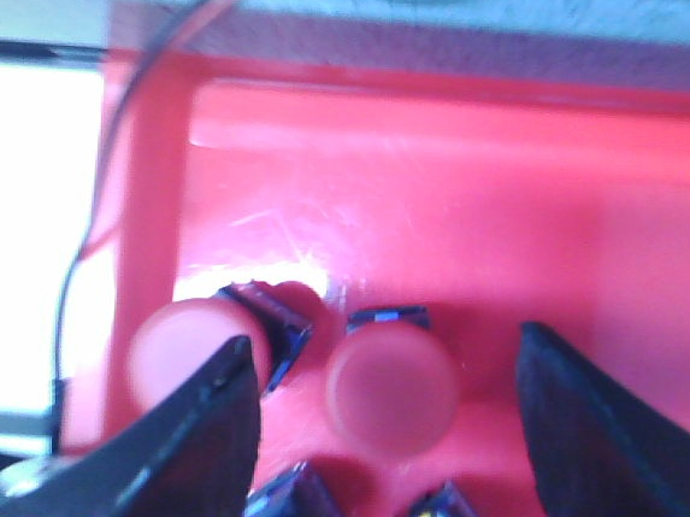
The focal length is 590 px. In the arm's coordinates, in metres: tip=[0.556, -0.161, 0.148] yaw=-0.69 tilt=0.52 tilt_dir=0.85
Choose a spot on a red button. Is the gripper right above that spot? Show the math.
Red button: pixel (391, 375)
Where the gripper would land: (392, 357)
Gap right in the image ≈ -0.001 m
Gap up in the image ≈ -0.006 m
Image right, in the arm's axes = (cos(yaw), sin(yaw)) = (cos(-0.69), sin(-0.69)) = (0.771, -0.637)
Image up, in the arm's axes = (-sin(yaw), cos(yaw)) = (0.637, 0.771)
Move = gap right · image right + gap up · image up = -0.001 · (0.771, -0.637) + (-0.006) · (0.637, 0.771) = (-0.005, -0.004) m
Target = tip + move = (0.556, -0.161) + (-0.005, -0.004) = (0.551, -0.165) m
Distance to move = √((-0.005)² + (-0.004)²) = 0.006 m
Lined up (within 0.02 m)? 0.006 < 0.02, so yes
